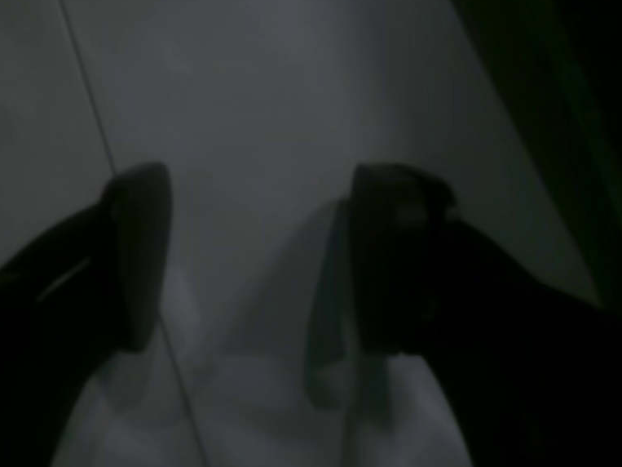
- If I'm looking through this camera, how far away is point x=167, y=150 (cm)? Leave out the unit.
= 11.4
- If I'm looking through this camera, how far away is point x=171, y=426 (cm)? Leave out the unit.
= 11.9
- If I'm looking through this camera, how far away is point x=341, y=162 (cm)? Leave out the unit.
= 11.9
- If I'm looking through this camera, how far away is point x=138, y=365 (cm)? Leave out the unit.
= 11.7
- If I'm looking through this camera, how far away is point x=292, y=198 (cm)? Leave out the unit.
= 11.9
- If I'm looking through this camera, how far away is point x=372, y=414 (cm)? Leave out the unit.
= 12.4
